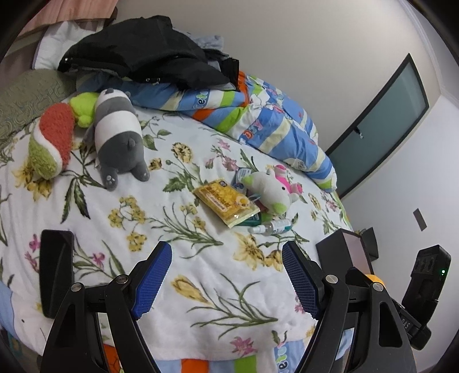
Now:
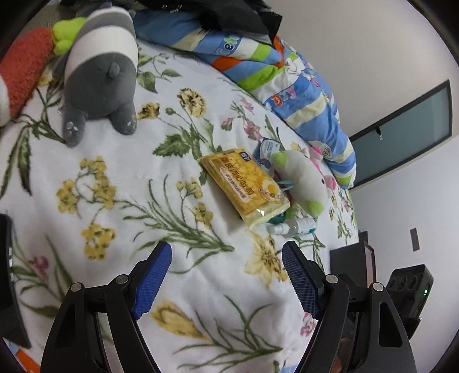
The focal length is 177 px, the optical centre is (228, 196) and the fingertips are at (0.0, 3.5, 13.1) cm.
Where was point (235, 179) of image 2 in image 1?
[217, 199]
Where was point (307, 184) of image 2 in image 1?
[269, 193]
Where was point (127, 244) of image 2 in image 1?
[154, 242]
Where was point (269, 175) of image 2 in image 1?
[242, 192]
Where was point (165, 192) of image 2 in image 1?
[174, 212]
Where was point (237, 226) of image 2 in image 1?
[224, 229]
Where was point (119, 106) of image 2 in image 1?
[136, 164]
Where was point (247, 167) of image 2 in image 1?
[225, 190]
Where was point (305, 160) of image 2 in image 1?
[266, 177]
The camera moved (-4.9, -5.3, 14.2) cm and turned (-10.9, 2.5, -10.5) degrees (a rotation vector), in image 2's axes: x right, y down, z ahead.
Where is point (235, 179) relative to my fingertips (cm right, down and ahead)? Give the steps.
Match in image 1: (217, 199)
Lens distortion: small
Without the rotation = (217, 199) rotated by (10.9, -2.5, 10.5) degrees = (212, 162)
Disparity in x = 212 - 235 = -23 px
Pixels from centre = 212 - 228 = -16 px
Depth = (focal length * move right - pixels from centre * move ahead) / disparity = (177 * (-4.9) - (-16) * 14.2) / (-23) = (-867.3 - (-227.2)) / (-23) = -640.1 / (-23) = 27.8 cm
Right of the camera ~ 1.1 cm
Down from the camera ~ -2.5 cm
From the fingertips = (right, down, depth) - fingertips = (1.1, -2.5, 27.8) - (0.0, 3.5, 13.1) = (1.1, -6.0, 14.7) cm
Between the fingers? no
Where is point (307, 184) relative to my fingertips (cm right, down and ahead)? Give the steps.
Match in image 1: (269, 193)
Lens distortion: too large to triangulate
Depth ~ 29.8 cm
Right of the camera ~ 14.3 cm
Down from the camera ~ -2.0 cm
From the fingertips = (right, down, depth) - fingertips = (14.3, -2.0, 29.8) - (0.0, 3.5, 13.1) = (14.3, -5.5, 16.7) cm
Between the fingers? no
